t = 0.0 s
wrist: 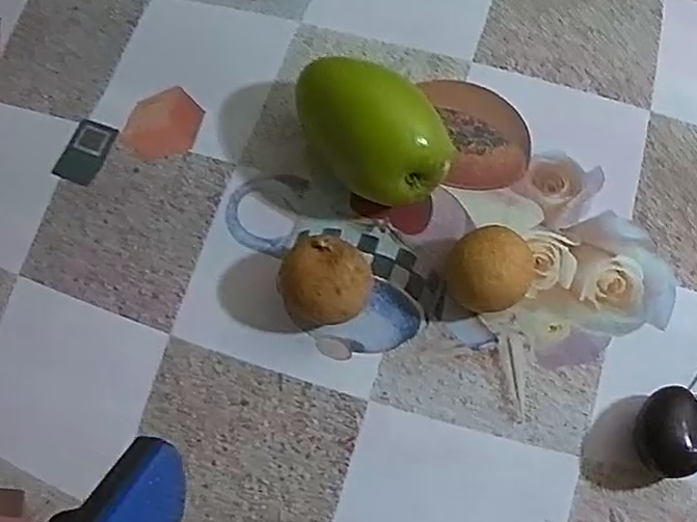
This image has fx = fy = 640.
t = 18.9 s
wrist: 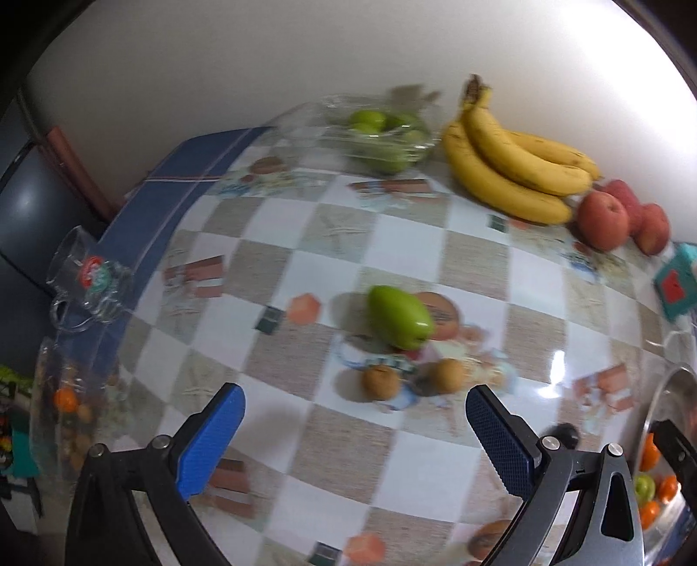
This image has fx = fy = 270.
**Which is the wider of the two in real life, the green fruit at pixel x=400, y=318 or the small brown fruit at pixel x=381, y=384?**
the green fruit

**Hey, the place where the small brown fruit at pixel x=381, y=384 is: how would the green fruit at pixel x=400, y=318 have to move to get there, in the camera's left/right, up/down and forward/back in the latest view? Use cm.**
1.3 centimetres to the left, 4.3 centimetres down, 0.7 centimetres back

